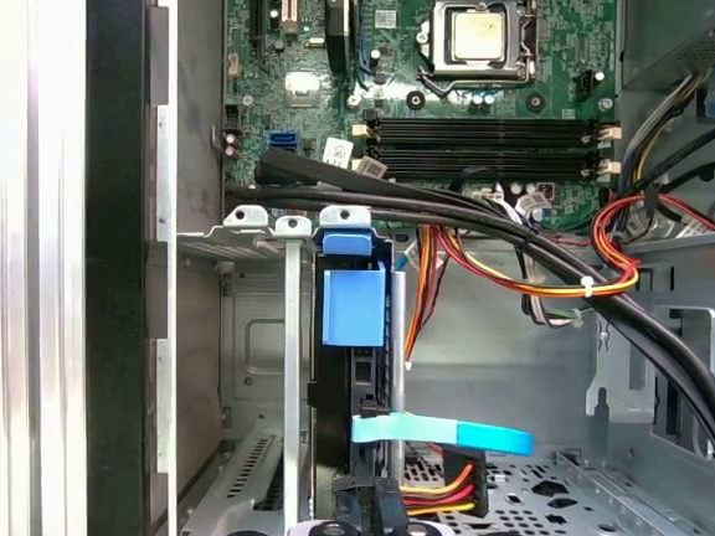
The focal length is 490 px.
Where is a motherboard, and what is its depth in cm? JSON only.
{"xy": [428, 87], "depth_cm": 30.6}
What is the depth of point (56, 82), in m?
0.324
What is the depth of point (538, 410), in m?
0.325
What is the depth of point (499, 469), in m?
0.309
